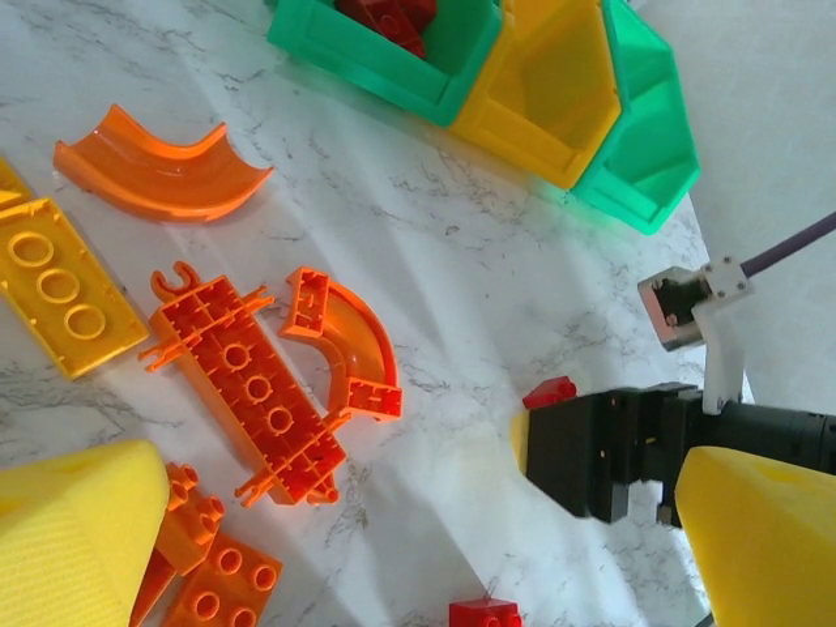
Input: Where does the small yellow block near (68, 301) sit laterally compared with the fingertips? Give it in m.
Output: For the small yellow block near (68, 301): 0.132m to the left.
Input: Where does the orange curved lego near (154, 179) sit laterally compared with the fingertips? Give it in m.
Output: For the orange curved lego near (154, 179): 0.116m to the left.
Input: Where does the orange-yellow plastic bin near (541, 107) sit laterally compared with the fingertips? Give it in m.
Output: For the orange-yellow plastic bin near (541, 107): 0.097m to the right.
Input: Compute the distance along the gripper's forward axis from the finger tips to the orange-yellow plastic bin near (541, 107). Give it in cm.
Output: Around 38.7cm to go.
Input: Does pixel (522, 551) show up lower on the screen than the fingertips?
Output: Yes.
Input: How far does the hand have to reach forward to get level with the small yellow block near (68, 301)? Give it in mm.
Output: Looks like 95mm.
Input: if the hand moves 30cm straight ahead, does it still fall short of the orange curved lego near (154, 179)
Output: no
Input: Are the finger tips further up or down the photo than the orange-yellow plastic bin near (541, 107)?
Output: In the photo, the finger tips appear further down.
